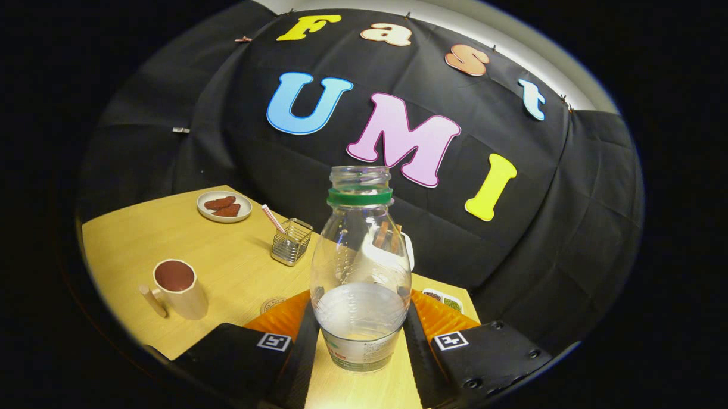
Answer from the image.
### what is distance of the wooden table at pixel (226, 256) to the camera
38.0 cm

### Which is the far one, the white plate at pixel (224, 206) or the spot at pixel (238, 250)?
the white plate at pixel (224, 206)

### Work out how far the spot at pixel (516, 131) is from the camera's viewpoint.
59.2 cm

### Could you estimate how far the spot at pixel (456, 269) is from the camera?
73.6 cm

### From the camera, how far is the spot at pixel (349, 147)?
65.3 cm

